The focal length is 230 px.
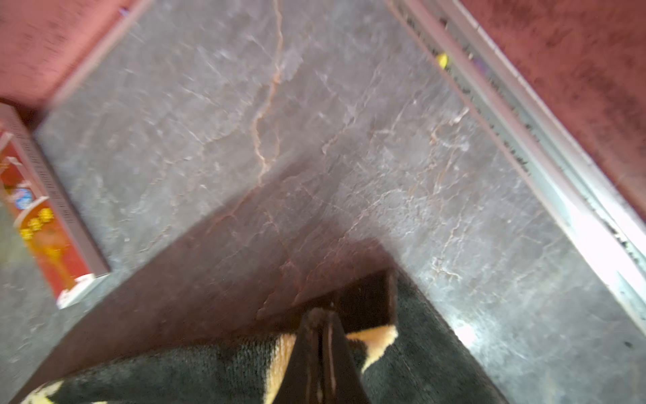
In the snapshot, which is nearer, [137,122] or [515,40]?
[515,40]

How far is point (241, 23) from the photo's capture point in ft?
0.61

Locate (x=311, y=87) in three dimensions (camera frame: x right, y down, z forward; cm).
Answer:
(-0.6, -8.2, 17.8)

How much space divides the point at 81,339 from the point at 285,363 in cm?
23.1

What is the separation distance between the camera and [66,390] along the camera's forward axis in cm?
18.1

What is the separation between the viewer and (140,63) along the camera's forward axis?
8.05 inches

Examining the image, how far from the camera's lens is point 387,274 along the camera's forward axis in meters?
0.17

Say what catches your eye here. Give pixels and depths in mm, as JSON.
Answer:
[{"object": "pillowcase", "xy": [175, 377], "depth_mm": 173}]

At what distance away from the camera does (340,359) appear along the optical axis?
0.230 feet

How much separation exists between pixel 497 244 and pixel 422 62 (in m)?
0.13

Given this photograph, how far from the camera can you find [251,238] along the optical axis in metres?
0.19

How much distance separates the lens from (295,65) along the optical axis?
0.18 meters

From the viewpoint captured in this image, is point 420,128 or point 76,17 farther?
point 76,17

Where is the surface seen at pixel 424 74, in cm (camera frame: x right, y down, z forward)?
(7.6, -8.4, 16.4)

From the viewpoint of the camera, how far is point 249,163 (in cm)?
18.9

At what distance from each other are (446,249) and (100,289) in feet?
1.03

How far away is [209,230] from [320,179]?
0.345 ft
